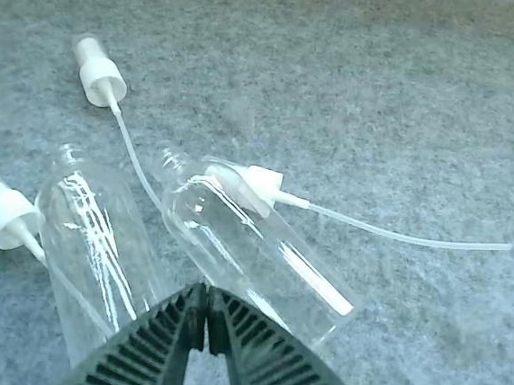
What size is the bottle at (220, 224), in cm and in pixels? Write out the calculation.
True size ≈ 12.0 cm
Endpoints: (162, 164), (329, 334)
Size in pixels = √((329 - 162)² + (334 - 164)²) = 238 px
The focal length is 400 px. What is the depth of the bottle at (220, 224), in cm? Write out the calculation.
Depth = focal length × true size / size in pixels = 400 × 12.0 / 238 = 20.2 cm
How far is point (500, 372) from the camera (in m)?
0.179
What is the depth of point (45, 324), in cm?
17.1
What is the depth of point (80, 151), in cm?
22.0
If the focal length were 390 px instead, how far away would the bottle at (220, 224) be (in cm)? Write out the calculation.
Depth = focal length × true size / size in pixels = 390 × 12.0 / 238 = 19.7 cm
